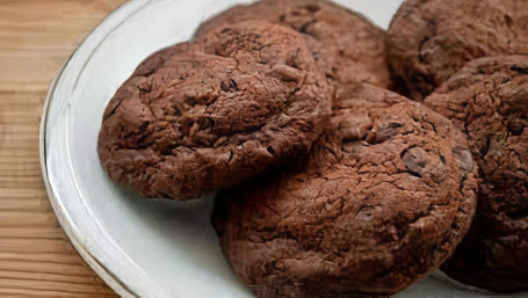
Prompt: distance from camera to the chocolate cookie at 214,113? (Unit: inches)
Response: 11.8 in

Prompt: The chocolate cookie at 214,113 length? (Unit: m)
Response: 0.082 m

